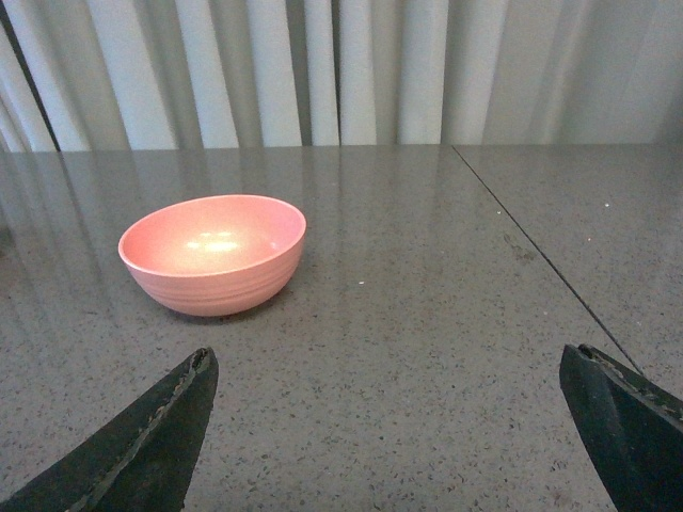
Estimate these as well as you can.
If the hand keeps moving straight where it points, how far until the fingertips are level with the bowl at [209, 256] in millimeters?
252
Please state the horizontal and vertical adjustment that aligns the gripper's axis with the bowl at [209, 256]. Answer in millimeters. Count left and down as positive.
(126, 115)
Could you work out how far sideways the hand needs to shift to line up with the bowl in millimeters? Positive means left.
126
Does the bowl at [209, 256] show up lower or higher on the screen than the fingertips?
higher
